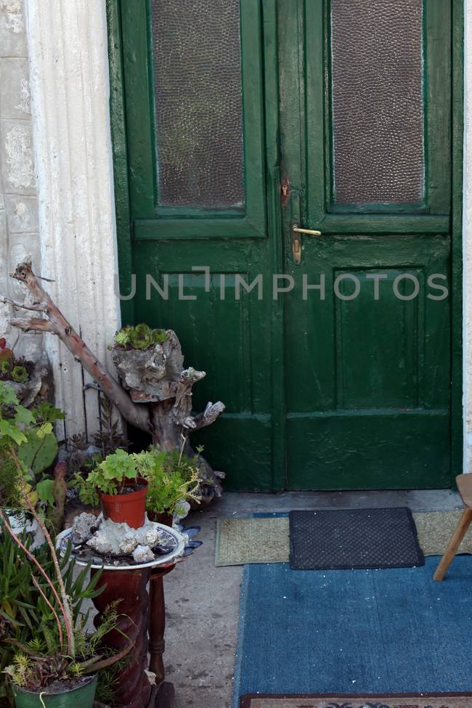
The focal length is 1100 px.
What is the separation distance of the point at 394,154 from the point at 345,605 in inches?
78.0

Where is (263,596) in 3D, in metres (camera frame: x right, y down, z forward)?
(0.11, 0.95, 4.38)

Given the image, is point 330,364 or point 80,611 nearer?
point 80,611

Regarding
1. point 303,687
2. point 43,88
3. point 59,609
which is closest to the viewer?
point 59,609

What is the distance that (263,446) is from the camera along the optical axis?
5229 millimetres

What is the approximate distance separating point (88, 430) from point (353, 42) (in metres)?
2.12

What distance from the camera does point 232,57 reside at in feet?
15.9

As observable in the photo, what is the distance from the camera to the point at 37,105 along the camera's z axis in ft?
15.5

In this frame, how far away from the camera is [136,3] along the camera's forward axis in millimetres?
4806

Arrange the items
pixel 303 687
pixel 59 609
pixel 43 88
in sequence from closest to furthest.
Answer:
pixel 59 609
pixel 303 687
pixel 43 88

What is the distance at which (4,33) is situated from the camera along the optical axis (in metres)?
4.70

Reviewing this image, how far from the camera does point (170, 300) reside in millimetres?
5119

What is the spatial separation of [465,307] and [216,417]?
1.21 m

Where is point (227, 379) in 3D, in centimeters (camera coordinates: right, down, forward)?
(-4, 12, 518)

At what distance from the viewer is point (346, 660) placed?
3901mm

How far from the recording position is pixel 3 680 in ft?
10.4

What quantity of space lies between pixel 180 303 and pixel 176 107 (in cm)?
90

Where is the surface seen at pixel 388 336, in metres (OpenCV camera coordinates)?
(0.71, -0.08, 5.07)

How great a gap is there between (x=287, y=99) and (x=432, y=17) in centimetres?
73

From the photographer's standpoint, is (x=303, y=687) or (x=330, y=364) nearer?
(x=303, y=687)

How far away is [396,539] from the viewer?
475 centimetres

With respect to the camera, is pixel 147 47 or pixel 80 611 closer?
pixel 80 611

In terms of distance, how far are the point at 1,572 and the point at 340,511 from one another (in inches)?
84.3
